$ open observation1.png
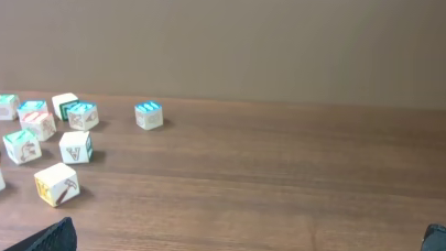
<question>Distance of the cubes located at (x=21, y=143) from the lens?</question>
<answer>45.4 centimetres</answer>
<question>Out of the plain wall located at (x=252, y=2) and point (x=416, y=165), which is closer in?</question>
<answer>Point (x=416, y=165)</answer>
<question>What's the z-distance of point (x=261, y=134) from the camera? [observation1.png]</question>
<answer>53.1 centimetres</answer>
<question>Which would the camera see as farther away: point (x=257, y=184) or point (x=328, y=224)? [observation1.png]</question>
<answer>Point (x=257, y=184)</answer>
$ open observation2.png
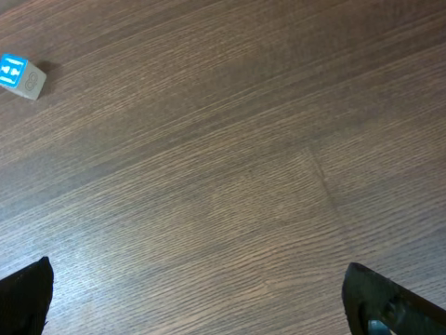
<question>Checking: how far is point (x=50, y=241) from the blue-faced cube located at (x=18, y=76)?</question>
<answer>16.1 centimetres</answer>
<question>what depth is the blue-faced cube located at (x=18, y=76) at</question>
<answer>27.1 centimetres</answer>
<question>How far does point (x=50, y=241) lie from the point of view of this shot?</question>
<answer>26.7 centimetres</answer>
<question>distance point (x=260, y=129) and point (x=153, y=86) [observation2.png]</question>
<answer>11.2 centimetres</answer>
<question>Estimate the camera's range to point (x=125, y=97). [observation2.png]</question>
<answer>29.1 centimetres</answer>
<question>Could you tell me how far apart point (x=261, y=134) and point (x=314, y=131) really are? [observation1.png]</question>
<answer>8.4 centimetres</answer>
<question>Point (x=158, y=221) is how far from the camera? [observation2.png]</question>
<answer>26.5 centimetres</answer>
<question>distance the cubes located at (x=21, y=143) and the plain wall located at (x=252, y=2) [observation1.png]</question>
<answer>38.2 centimetres</answer>
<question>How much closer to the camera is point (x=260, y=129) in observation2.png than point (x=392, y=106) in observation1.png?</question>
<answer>35.1 centimetres</answer>
